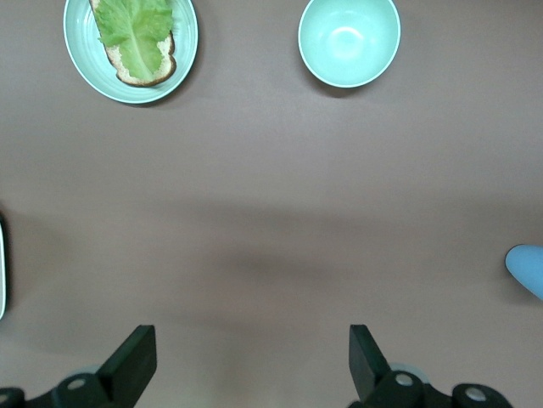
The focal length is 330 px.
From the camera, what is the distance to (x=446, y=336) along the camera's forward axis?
22.38 inches

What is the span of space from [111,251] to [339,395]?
486 mm

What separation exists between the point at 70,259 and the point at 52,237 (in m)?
0.05

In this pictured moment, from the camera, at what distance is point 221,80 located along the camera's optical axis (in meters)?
0.51

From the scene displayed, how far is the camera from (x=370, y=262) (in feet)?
1.80

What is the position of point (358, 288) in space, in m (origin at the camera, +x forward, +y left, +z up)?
(0.559, -0.143, -0.137)

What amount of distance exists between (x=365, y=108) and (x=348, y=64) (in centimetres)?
7.0

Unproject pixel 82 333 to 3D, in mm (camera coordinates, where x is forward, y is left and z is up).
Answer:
(603, 354, -232)

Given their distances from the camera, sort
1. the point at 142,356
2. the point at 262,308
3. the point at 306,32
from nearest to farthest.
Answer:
the point at 142,356, the point at 306,32, the point at 262,308

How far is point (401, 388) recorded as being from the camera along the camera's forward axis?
99mm

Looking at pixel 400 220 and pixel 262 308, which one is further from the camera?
pixel 262 308

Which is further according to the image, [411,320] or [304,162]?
[411,320]

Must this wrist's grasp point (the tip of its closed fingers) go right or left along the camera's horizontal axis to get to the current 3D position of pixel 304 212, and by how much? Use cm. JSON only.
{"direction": "right", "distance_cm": 5.9}

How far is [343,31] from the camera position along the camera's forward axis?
47.5cm

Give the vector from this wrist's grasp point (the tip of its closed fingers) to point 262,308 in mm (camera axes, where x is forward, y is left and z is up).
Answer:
(411, 10, -115)

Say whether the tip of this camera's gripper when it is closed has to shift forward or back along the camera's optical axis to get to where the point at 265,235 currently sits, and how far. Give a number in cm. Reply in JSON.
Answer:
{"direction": "forward", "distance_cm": 38.5}

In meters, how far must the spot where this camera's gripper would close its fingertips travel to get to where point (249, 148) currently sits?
0.39

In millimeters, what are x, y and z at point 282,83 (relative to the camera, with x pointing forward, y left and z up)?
(502, -13, 189)

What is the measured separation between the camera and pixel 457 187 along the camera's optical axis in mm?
519

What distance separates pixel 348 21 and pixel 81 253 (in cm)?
57.4

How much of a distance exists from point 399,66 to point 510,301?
430mm

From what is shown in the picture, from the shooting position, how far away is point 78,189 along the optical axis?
550mm

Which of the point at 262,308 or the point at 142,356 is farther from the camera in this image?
the point at 262,308

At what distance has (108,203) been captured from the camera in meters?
0.55

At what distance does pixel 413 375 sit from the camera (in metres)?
0.11

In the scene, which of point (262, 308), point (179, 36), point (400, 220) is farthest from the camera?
point (262, 308)

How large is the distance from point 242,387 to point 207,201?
1.161 ft
